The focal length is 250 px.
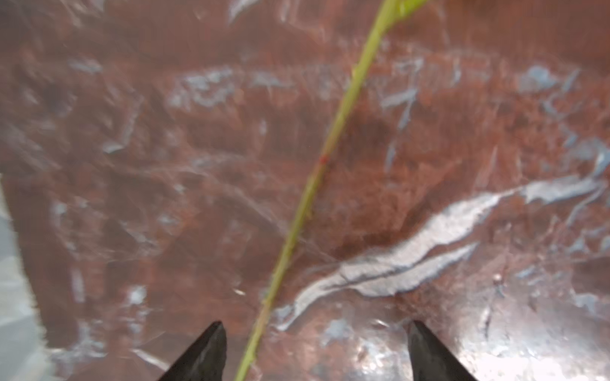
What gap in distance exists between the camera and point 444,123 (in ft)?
0.27

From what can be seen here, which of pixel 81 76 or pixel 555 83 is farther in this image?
pixel 81 76

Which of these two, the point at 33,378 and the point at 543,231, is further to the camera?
the point at 33,378

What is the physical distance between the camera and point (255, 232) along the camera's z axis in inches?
4.36

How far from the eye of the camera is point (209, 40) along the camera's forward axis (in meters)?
0.10

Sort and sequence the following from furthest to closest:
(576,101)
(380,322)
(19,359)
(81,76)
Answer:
(19,359) > (81,76) > (380,322) > (576,101)

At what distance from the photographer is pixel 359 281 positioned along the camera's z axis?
0.10 m

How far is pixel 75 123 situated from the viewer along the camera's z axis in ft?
0.44

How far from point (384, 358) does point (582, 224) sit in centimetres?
8.1

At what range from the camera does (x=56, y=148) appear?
140 mm

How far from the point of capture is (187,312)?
0.13 m

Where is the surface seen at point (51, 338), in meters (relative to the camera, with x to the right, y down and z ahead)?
(-0.159, 0.088, 0.166)

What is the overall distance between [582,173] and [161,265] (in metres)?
0.17

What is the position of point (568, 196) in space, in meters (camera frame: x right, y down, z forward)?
(0.082, 0.002, 0.074)

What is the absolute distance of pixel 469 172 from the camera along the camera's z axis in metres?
0.08

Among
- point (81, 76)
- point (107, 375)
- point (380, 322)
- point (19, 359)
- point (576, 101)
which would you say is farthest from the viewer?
point (19, 359)

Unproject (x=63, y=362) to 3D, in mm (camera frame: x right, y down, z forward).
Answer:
(-152, 102, 166)

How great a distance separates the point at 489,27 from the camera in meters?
0.07

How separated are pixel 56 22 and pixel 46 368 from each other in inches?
10.54

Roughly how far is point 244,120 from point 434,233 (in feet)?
0.27

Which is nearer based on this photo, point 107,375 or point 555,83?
point 555,83

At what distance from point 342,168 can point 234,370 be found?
4.23 inches

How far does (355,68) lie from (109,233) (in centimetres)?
14.4
